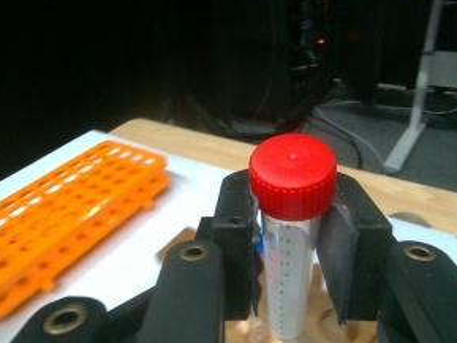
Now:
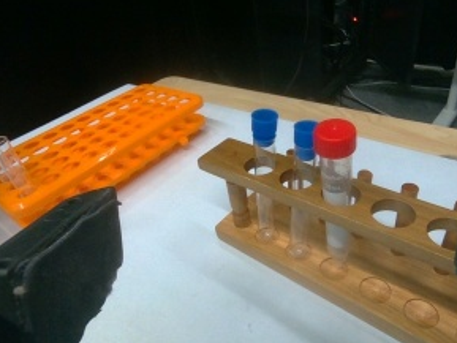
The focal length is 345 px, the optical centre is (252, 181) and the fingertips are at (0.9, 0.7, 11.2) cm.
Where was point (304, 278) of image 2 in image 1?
out of view
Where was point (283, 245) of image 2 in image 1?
[243, 331]
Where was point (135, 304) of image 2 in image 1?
out of view
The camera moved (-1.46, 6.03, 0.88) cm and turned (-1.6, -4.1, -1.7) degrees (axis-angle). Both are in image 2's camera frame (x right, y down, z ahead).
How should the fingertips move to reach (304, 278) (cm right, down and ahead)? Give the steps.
Match in image 1: out of view, so can't triangulate
Depth ≈ 24.5 cm
Right of the camera = (x − centre x) × depth / focal length = (304 − 252) × 24.5 / 345 = 3.7 cm
Down from the camera = (y − centre y) × depth / focal length = (278 − 181) × 24.5 / 345 = 6.9 cm
Offset = (right, down, depth) − fingertips = (3.7, 6.9, 24.5) − (0.9, 0.7, 11.2) = (2.8, 6.2, 13.3) cm
Would the fingertips close on that exact spot? no
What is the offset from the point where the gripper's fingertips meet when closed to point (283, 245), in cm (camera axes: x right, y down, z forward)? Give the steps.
Match in image 1: (243, 331)
Lens distortion: small
Corrected for the turn = (243, 331) rotated by (1.6, 4.1, 1.7) degrees = (263, 320)
Parallax in y = 320 − 245 = 75 px
Pixels from centre = 320 − 181 = 139 px
Depth = (focal length × move down − pixels from centre × move ahead) / parallax = (345 × 6.03 − 139 × 0.88) / 75 = (2080.35 − 122.32) / 75 = 1958.03 / 75 = 26.1 cm
Right of the camera = (x − centre x) × depth / focal length = (283 − 252) × 26.1 / 345 = 2.3 cm
Down from the camera = (y − centre y) × depth / focal length = (245 − 181) × 26.1 / 345 = 4.8 cm
Offset = (right, down, depth) − fingertips = (2.3, 4.8, 26.1) − (0.9, 0.7, 11.2) = (1.4, 4.1, 14.9) cm
Would the fingertips close on that exact spot? no
